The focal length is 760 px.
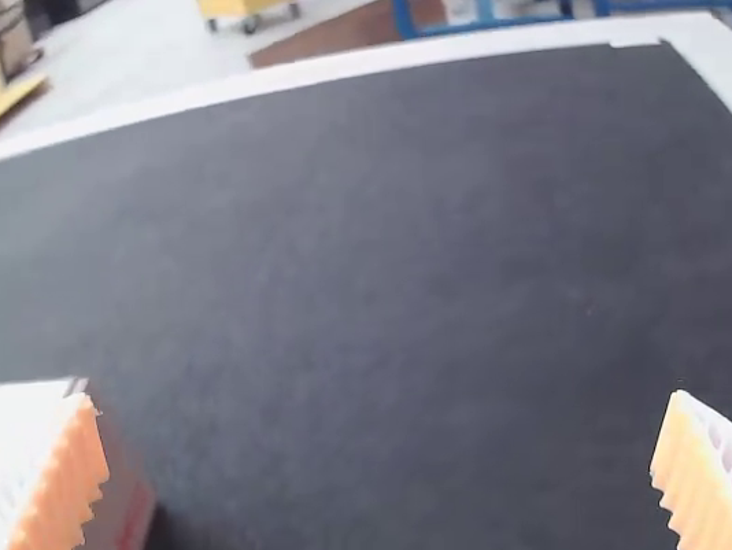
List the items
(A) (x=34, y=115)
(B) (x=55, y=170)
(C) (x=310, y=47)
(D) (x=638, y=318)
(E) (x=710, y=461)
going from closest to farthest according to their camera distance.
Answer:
(E) (x=710, y=461)
(D) (x=638, y=318)
(B) (x=55, y=170)
(C) (x=310, y=47)
(A) (x=34, y=115)

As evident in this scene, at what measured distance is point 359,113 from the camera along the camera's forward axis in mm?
803

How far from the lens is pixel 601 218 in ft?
1.70

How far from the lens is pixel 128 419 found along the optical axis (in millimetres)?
439

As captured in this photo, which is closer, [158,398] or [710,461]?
[710,461]

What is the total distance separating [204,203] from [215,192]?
0.071 feet

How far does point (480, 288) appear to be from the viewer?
0.48 meters

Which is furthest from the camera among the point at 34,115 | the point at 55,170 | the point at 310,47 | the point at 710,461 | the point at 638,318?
the point at 34,115

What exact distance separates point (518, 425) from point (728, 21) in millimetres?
3897

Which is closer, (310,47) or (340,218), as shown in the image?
(340,218)

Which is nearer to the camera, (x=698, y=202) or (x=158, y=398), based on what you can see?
(x=158, y=398)

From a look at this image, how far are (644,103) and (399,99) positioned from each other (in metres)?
0.27

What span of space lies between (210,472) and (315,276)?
0.611ft

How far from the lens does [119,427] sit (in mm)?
433

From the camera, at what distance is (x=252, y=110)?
0.90 meters

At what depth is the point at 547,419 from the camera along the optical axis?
366 mm

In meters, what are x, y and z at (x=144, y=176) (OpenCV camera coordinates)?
(-0.243, -0.110, 0.794)

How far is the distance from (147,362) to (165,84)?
14.266 ft

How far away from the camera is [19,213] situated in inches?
32.00

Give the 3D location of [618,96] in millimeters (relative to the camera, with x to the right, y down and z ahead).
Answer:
(256, -183, 711)

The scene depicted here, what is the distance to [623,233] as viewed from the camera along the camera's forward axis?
495mm

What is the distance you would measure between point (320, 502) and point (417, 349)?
0.400ft

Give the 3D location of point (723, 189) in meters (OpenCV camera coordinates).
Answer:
(0.273, -0.067, 0.517)
